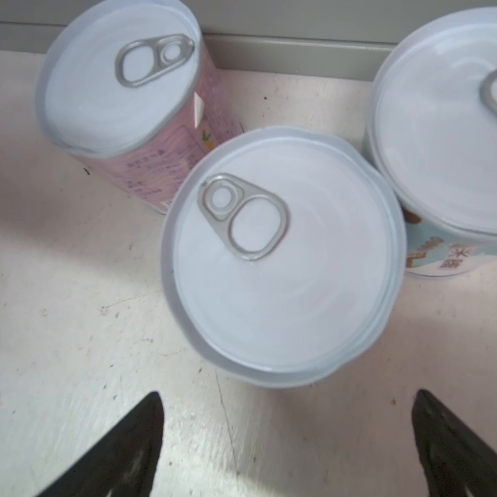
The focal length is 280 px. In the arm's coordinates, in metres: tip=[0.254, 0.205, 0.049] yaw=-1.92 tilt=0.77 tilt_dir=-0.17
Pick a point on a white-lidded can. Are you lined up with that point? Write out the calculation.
White-lidded can: at (284, 249)
Spot straight below the gripper: (294, 386)
Gap right in the picture: about 0.006 m, ignoring height (the point only appears left of the landing spot because of the viewpoint)
Gap up in the picture: about 0.046 m
Picture right, in the arm's axes = (cos(yaw), sin(yaw)) = (cos(-1.92), sin(-1.92)) = (-0.342, -0.940)
Picture up, in the arm's axes = (-sin(yaw), cos(yaw)) = (0.940, -0.342)
Move = gap right * picture right + gap up * picture up = 0.006 * (-0.342, -0.940) + 0.046 * (0.940, -0.342) = (0.041, -0.021) m
Goal = tip + move = (0.254, 0.205) + (0.041, -0.021) = (0.295, 0.184) m
Distance to move = sqrt(0.041^2 + (-0.021)^2) = 0.046 m
Lined up (within 0.02 m)? 0.046 >= 0.02, so no
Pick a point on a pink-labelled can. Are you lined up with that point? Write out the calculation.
Pink-labelled can: at (132, 104)
Spot straight below the gripper: (294, 386)
Gap right in the picture: about -0.053 m
Gap up in the picture: about 0.103 m
Picture right, in the arm's axes = (cos(yaw), sin(yaw)) = (cos(-1.92), sin(-1.92)) = (-0.342, -0.940)
Picture up, in the arm's axes = (-sin(yaw), cos(yaw)) = (0.940, -0.342)
Move = gap right * picture right + gap up * picture up = -0.053 * (-0.342, -0.940) + 0.103 * (0.940, -0.342) = (0.115, 0.015) m
Goal = tip + move = (0.254, 0.205) + (0.115, 0.015) = (0.369, 0.220) m
Distance to move = sqrt(0.115^2 + 0.015^2) = 0.116 m
Lined up (within 0.02 m)? 0.116 >= 0.02, so no
